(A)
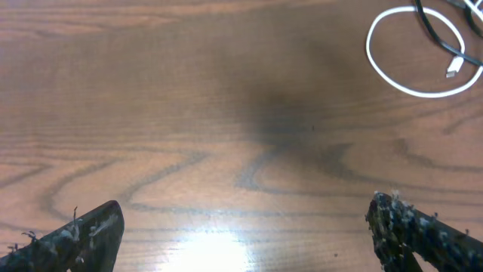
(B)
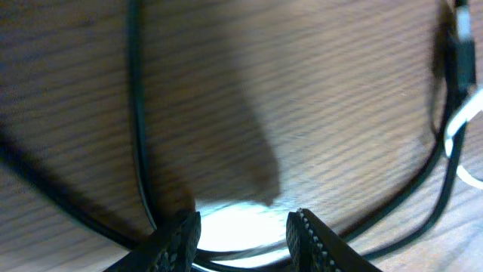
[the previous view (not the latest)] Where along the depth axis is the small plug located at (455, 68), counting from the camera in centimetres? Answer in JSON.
{"value_cm": 27}
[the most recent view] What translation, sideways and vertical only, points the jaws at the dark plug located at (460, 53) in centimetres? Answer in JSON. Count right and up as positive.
{"right_cm": 11, "up_cm": 6}
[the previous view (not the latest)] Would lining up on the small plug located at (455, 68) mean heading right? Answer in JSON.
{"value": true}
